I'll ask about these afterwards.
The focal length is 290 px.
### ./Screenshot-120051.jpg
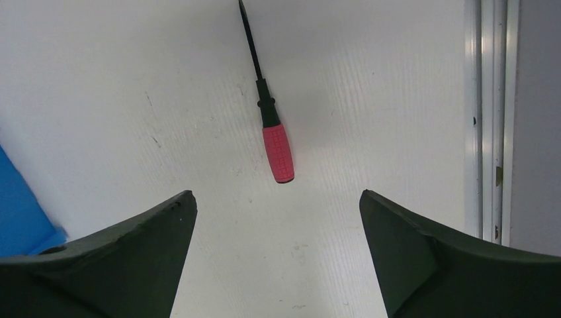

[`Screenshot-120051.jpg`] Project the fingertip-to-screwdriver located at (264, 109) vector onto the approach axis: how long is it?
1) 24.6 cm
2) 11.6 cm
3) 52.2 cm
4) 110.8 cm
2
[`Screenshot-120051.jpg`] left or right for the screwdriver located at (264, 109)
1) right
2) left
2
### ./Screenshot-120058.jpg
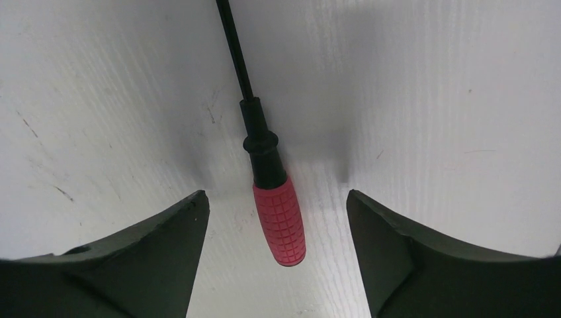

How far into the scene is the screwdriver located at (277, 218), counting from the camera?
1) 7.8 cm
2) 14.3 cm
2
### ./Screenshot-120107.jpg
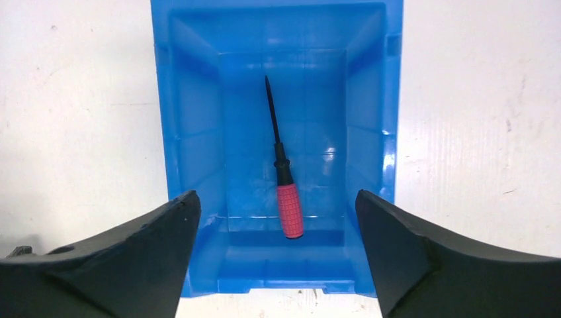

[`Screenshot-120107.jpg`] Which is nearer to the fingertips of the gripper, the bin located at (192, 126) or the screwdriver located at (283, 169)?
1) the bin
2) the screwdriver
1
